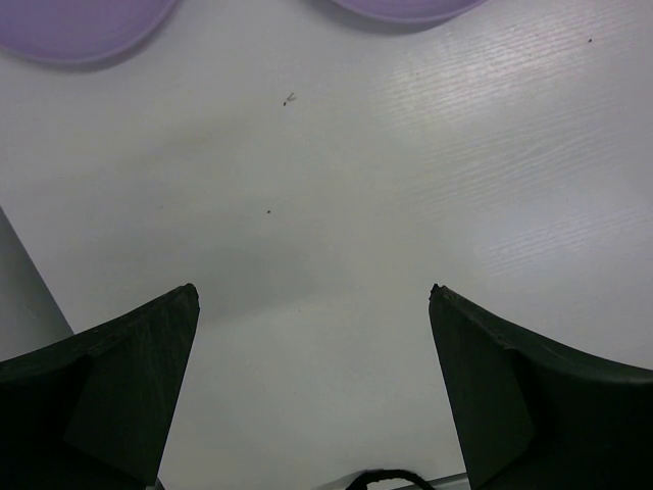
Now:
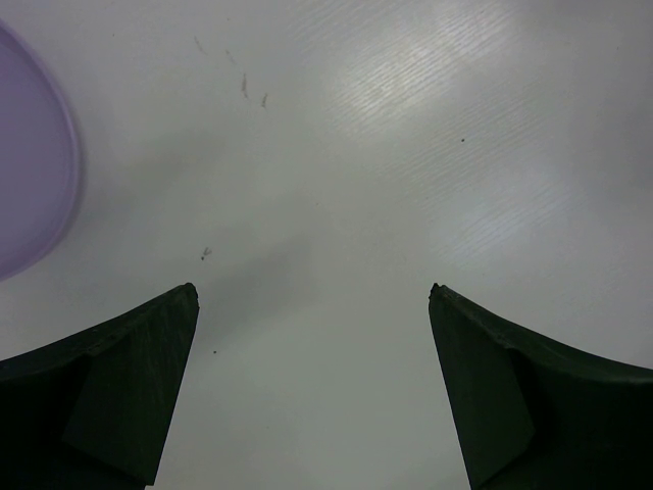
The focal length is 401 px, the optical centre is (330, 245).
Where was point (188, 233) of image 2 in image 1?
[278, 71]
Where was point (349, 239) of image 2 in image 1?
[440, 121]
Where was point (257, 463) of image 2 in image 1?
[279, 347]
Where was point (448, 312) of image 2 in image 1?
on the gripper
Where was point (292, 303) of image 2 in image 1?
[362, 177]
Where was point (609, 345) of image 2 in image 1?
out of view
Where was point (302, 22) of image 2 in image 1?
out of view
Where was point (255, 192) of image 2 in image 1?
[358, 42]
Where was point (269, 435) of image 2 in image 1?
[300, 319]
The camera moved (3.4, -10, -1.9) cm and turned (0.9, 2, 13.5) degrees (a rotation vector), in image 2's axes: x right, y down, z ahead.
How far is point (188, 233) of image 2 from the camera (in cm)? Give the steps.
In image 1: (278, 71)
Lens distortion: small
Corrected for the turn = (278, 71) rotated by (-0.9, -2, -13.5) degrees = (226, 96)
Parallax in y = 96 - 233 = -137 px
Pixels from centre = 96 - 245 = -149 px
Depth = (focal length * move down - pixels from centre * move ahead) / parallax = (401 * (-10) - (-149) * (-1.9)) / (-137) = (-4010 - 283.1) / (-137) = -4293.1 / (-137) = 31.3 cm
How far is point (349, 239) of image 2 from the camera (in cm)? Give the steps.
In image 1: (440, 121)
Lens distortion: small
Corrected for the turn = (440, 121) rotated by (-0.9, -2, -13.5) degrees = (394, 108)
Parallax in y = 108 - 239 = -131 px
Pixels from centre = 108 - 245 = -137 px
Depth = (focal length * move down - pixels from centre * move ahead) / parallax = (401 * (-10) - (-137) * (-1.9)) / (-131) = (-4010 - 260.3) / (-131) = -4270.3 / (-131) = 32.6 cm
